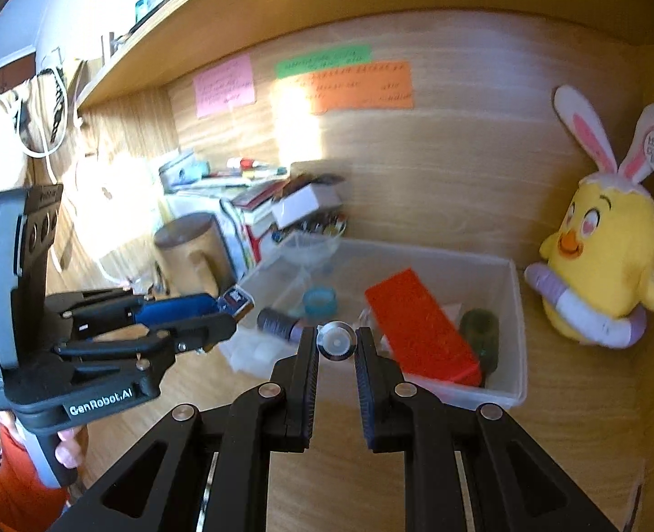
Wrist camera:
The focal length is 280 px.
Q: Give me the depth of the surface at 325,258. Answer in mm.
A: about 342 millimetres
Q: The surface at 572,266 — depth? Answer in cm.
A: about 18.6 centimetres
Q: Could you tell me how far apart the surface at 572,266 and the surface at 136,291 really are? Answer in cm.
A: about 61.5 centimetres
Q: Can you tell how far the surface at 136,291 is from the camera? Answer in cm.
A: about 41.7 centimetres
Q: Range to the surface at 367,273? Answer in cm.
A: about 32.3 centimetres
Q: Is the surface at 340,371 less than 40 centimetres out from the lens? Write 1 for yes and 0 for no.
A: 1
